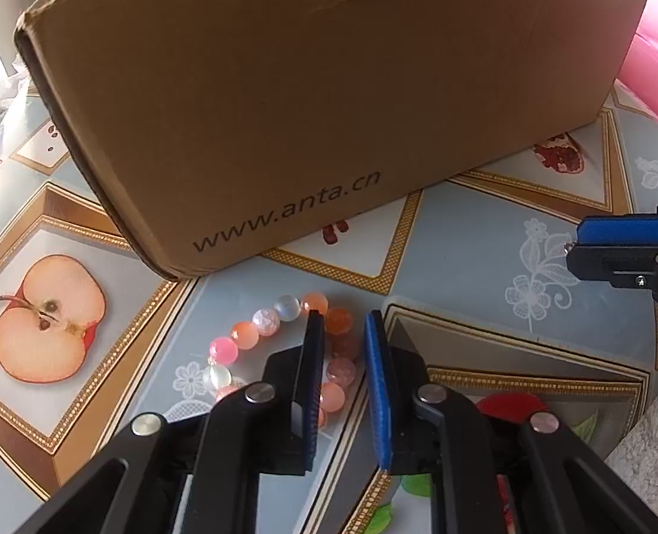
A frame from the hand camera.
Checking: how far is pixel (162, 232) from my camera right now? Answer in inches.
4 in from the camera.
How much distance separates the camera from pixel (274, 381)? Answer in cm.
9 cm or so.
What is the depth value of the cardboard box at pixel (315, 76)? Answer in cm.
9 cm from the camera.
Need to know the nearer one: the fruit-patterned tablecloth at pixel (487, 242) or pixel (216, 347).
The closer one is pixel (216, 347).
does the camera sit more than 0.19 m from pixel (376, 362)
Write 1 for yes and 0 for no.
0
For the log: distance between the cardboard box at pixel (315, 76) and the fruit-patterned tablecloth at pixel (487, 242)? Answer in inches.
Somewhere around 4 in.
